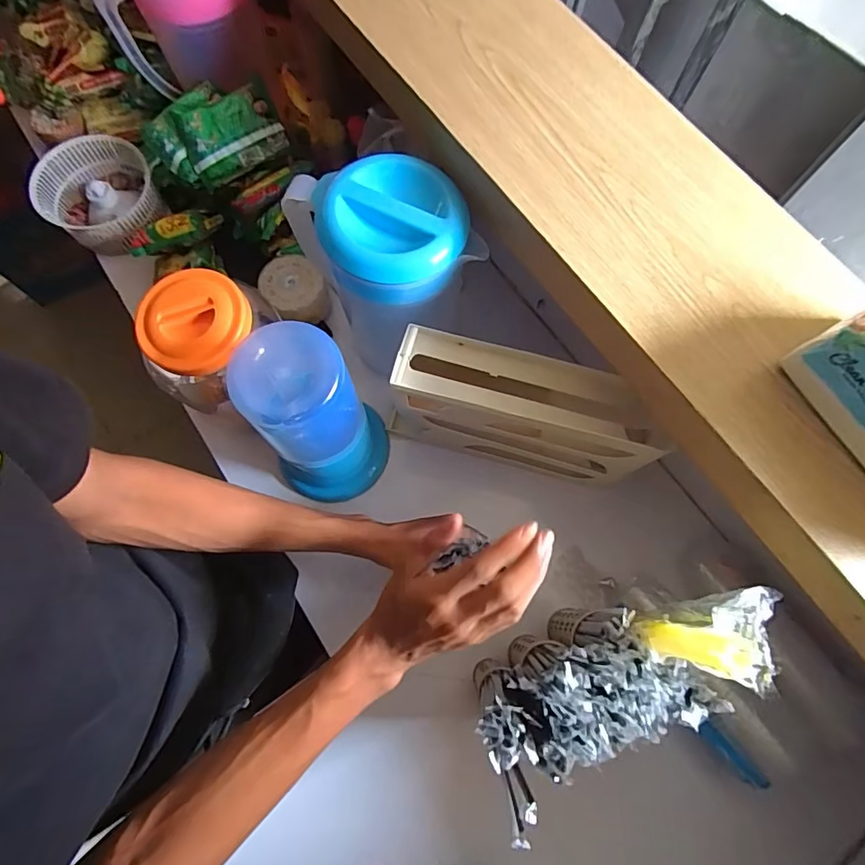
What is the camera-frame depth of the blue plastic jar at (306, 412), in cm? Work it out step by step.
Edge pixels: (256, 329), (367, 491)
True size across the view ≈ 22.3 cm
Apparent size = √((367 − 256)² + (491 − 329)²) = 196 px
Focal length ≈ 490 px
Depth = focal length × true size ÷ apparent size = 490 × 22.3 ÷ 196 = 55.8 cm
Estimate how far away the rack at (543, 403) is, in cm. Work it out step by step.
Edge pixels: (389, 379), (663, 450)
True size across the view ≈ 33.8 cm
Apparent size = √((663 − 389)² + (450 − 379)²) = 283 px
Depth = focal length × true size ÷ apparent size = 490 × 33.8 ÷ 283 = 58.5 cm
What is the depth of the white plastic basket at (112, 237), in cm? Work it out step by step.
Edge pixels: (51, 148), (141, 229)
True size across the view ≈ 18.3 cm
Apparent size = √((141 − 51)² + (229 − 148)²) = 121 px
Depth = focal length × true size ÷ apparent size = 490 × 18.3 ÷ 121 = 74.1 cm
